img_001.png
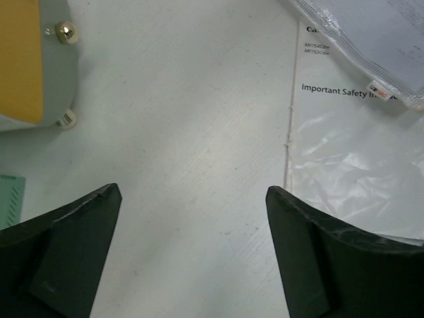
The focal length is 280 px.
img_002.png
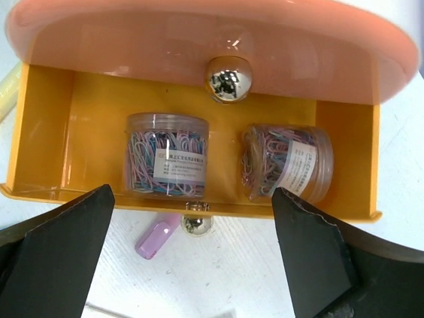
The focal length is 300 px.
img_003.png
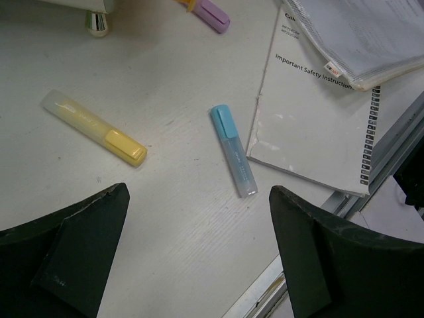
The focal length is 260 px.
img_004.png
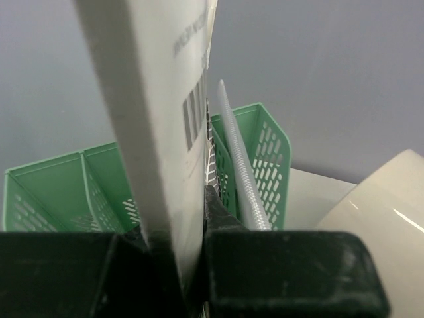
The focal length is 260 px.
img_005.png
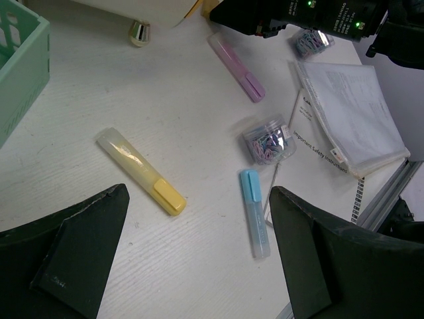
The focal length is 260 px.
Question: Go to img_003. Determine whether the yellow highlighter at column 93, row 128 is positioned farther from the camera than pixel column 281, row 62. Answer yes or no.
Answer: No

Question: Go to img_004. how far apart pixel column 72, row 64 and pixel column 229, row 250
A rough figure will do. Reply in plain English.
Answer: About 48 centimeters, straight-line.

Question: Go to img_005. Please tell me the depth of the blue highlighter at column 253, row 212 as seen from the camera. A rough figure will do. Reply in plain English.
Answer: 34 centimeters from the camera.

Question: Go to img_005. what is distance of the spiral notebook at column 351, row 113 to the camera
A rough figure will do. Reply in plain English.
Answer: It's 51 centimeters away.

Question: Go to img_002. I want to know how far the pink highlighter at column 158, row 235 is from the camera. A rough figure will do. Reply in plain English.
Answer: Approximately 31 centimeters.

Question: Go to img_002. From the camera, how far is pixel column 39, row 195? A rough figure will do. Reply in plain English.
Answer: The camera is 17 centimeters from pixel column 39, row 195.

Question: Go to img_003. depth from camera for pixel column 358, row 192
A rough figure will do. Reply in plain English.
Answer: Maybe 35 centimeters.

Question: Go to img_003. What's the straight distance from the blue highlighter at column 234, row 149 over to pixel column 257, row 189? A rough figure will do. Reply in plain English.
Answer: 6 centimeters

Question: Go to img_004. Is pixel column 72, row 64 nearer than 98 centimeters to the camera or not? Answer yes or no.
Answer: Yes

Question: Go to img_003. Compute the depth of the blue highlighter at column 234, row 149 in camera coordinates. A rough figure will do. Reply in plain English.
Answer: The blue highlighter at column 234, row 149 sits about 32 centimeters away.

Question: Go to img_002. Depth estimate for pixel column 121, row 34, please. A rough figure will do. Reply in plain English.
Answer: 12 centimeters, roughly.

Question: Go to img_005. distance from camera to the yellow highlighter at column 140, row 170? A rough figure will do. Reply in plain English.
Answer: Maybe 28 centimeters.

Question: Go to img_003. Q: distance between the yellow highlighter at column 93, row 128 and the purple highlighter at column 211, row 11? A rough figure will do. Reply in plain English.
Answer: About 22 centimeters.

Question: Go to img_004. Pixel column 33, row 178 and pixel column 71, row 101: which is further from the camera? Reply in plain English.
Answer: Looks like pixel column 71, row 101.

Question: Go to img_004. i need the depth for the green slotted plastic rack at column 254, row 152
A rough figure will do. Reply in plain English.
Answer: The green slotted plastic rack at column 254, row 152 sits about 41 centimeters away.

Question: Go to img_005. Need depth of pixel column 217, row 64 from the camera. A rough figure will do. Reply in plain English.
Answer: Pixel column 217, row 64 sits about 38 centimeters away.

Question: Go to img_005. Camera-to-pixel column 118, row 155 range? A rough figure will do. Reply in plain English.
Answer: Maybe 27 centimeters.

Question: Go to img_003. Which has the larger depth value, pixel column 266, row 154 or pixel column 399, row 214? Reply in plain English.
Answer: It would be pixel column 399, row 214.

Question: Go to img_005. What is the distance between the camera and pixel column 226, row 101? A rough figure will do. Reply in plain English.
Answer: Its depth is about 37 centimeters.

